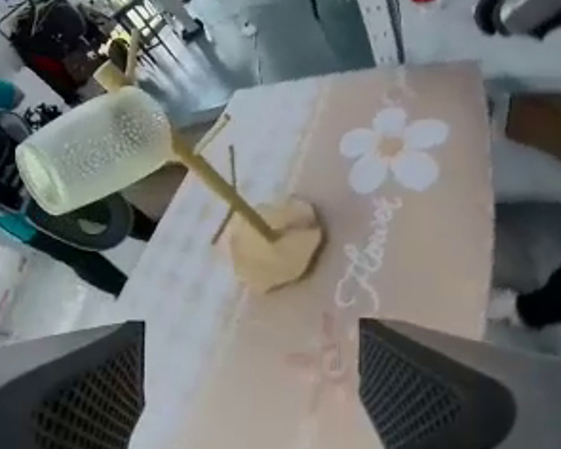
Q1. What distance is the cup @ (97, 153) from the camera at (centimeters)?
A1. Close to 17.1 cm.

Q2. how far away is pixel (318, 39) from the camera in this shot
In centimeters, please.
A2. Depth: 179.0 cm.

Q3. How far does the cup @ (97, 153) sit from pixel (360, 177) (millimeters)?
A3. Roughly 376 mm in a straight line.

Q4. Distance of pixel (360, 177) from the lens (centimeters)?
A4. Maybe 44.6 cm.

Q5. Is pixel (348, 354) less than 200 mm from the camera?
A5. No.

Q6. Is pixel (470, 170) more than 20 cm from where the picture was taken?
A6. Yes.

